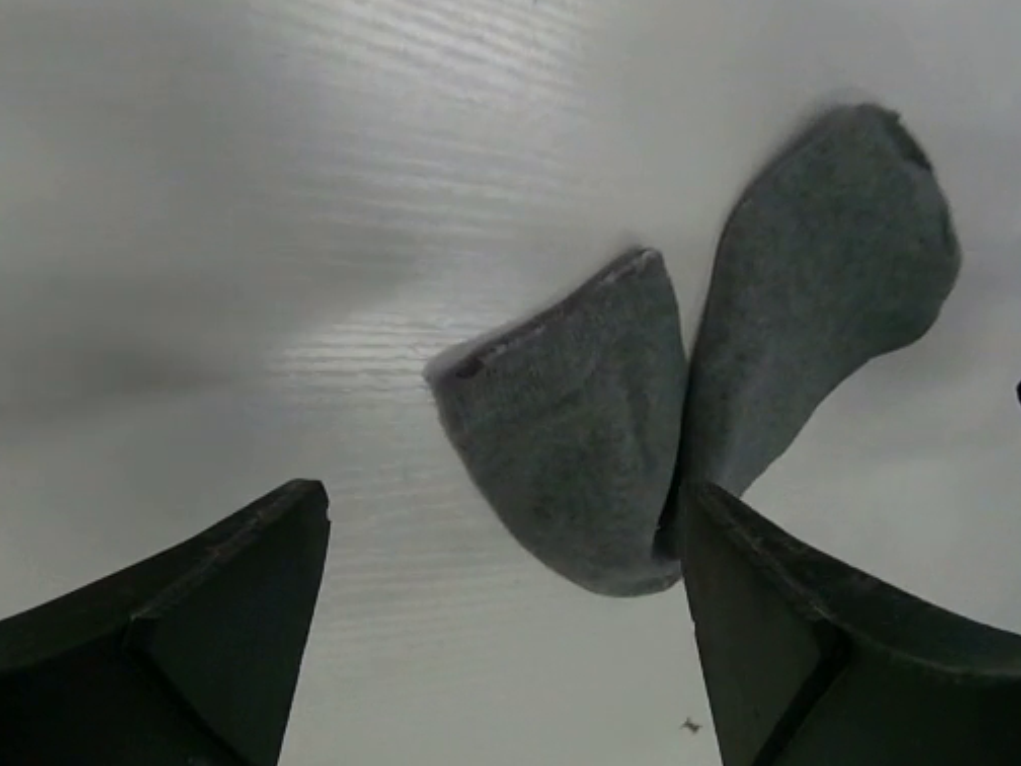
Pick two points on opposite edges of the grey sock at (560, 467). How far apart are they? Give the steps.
Physical size ≈ 6.4 cm
Opposite edges: (492, 506), (682, 400)
Size in pixels = √((682 - 492)² + (506 - 400)²) = 218 px
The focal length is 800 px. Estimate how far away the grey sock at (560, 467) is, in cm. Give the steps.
Distance from the camera = focal length · physical size / size in pixels = 800 · 6.4 / 218 = 23.5 cm
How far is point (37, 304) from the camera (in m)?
0.15
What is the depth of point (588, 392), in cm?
21.9
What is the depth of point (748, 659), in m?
0.11
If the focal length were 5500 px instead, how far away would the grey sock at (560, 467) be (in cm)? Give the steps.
Distance from the camera = focal length · physical size / size in pixels = 5500 · 6.4 / 218 = 161.5 cm
